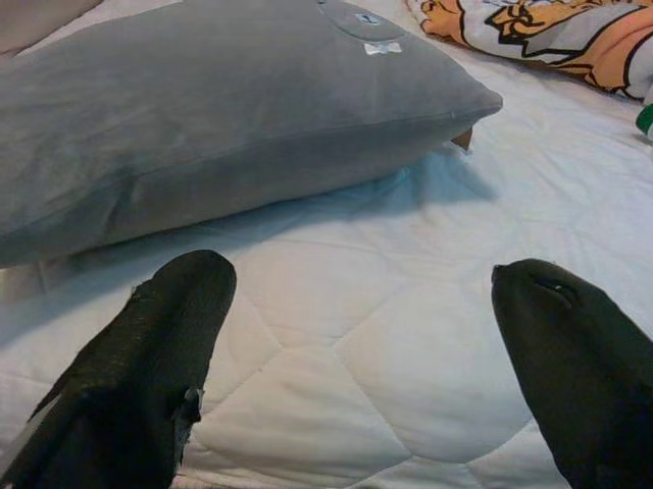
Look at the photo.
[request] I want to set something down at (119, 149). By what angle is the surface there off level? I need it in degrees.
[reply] 46
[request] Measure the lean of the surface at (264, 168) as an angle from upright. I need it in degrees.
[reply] 6
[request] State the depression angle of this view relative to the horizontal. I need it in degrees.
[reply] 51
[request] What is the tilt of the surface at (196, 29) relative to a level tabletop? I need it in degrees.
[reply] 12
